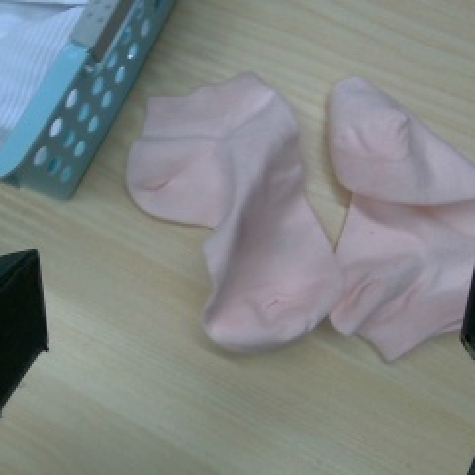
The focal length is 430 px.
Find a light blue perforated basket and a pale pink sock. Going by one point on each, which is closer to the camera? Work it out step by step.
Light blue perforated basket: pixel (107, 40), depth: about 17.3 cm
Pale pink sock: pixel (214, 175), depth: about 24.1 cm
Comparison: 17.3 < 24.1
Answer: light blue perforated basket
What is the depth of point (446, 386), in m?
0.22
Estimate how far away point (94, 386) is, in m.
0.23
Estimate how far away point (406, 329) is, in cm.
22.3
